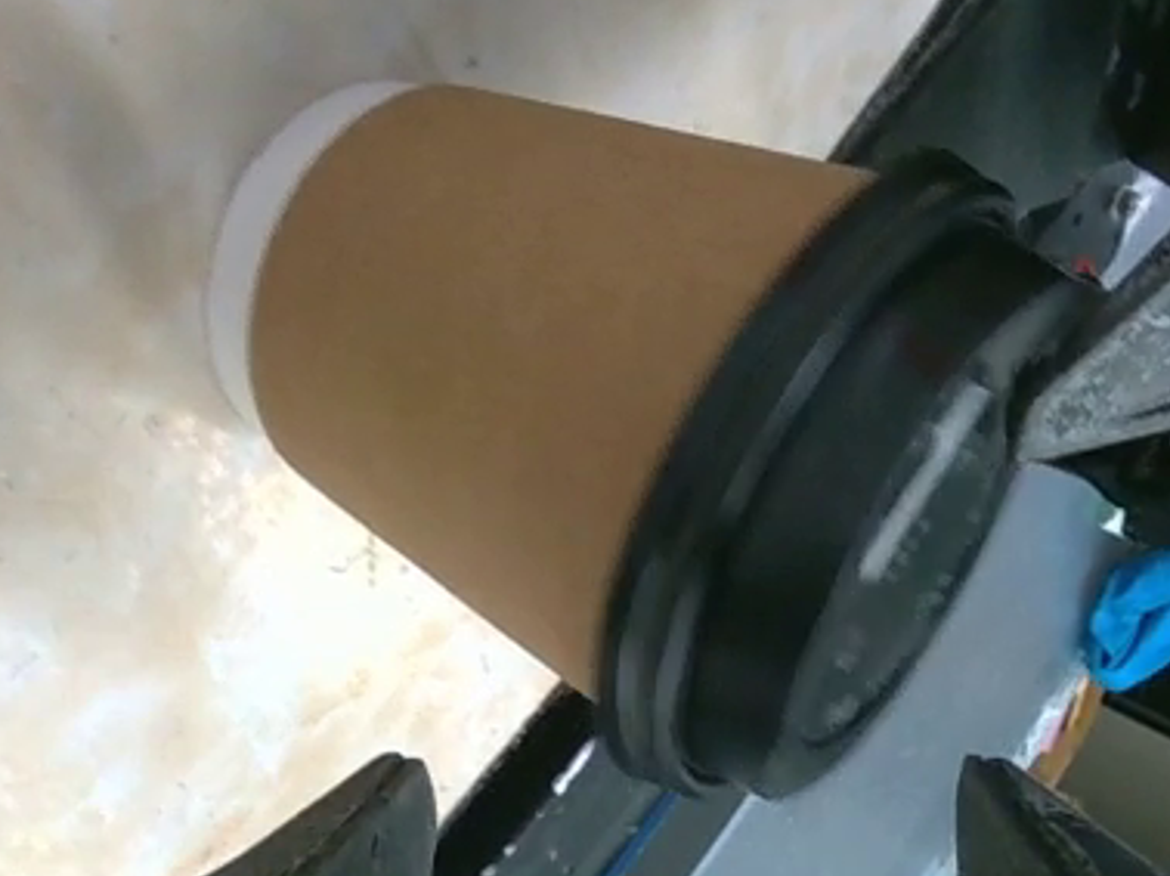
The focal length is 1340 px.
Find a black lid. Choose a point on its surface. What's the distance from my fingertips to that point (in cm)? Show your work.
Where the fingertips would meet: pixel (690, 793), depth ≈ 14.9 cm
Black lid: pixel (827, 487), depth ≈ 13.6 cm
Ahead = object depth - fingertip depth = 13.6 - 14.9 = -1.3 cm
Right of the fingertips ≈ 1.4 cm
Down from the fingertips ≈ -3.3 cm
Straight-line distance = sqrt(ahead^2 + right^2 + down^2) = sqrt((-1.3)^2 + 1.4^2 + (-3.3)^2) = 3.8 cm
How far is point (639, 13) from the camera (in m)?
0.24
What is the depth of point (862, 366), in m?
0.14
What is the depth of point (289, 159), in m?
0.18
